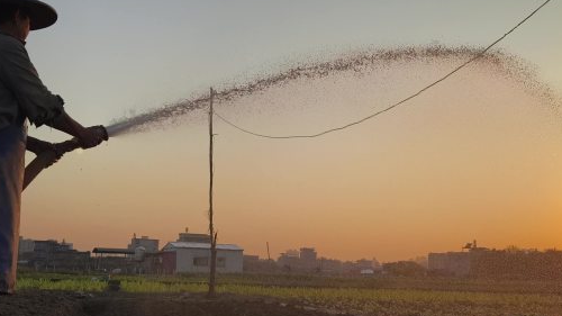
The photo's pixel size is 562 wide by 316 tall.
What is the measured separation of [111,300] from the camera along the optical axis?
18.3m

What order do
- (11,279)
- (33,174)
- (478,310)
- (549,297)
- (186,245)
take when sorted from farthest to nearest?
(186,245) > (549,297) > (478,310) > (33,174) > (11,279)

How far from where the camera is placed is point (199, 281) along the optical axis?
137 feet

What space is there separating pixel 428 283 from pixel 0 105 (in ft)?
184

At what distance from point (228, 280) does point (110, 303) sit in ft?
96.3

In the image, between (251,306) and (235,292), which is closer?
(251,306)

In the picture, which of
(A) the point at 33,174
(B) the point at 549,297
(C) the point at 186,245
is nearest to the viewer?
(A) the point at 33,174

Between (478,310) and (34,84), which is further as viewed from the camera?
(478,310)

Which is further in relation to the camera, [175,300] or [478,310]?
[478,310]

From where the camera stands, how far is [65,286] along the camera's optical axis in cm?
2698

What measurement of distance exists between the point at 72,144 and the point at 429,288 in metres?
45.5

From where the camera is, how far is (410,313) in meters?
20.7

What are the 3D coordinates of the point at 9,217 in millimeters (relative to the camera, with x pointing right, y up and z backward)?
(-1677, -370, -3996)

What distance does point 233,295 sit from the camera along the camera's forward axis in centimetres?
2495

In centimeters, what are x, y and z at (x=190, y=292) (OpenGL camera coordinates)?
(-381, -570, -2680)

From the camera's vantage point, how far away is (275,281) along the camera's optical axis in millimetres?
49530

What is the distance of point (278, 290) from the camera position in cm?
3302

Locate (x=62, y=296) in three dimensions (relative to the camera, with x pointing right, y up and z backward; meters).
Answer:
(-6.26, -3.97, -18.40)

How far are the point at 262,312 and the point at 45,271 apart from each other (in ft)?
125

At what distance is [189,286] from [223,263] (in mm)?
39844

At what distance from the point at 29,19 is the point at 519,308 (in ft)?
86.6

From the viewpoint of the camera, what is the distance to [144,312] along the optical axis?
1483 cm

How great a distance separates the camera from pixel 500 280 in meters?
74.3
